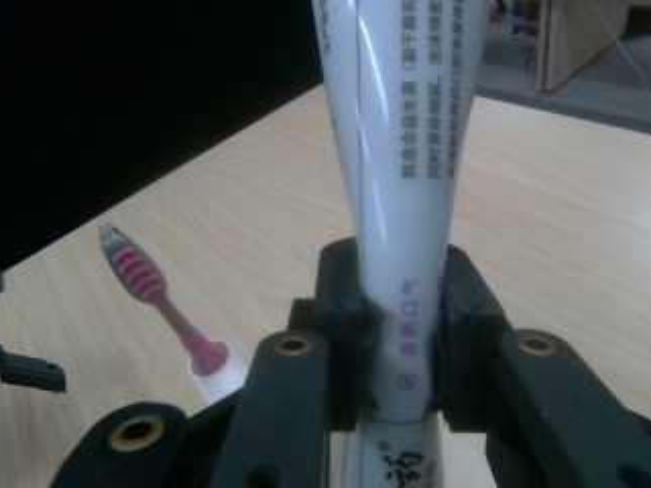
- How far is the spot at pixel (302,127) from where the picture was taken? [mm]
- I'd estimate 572 mm.
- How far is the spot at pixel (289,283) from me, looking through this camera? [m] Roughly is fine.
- Roughly 0.38 m from the viewpoint.
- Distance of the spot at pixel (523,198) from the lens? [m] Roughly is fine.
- Its depth is about 0.38 m.
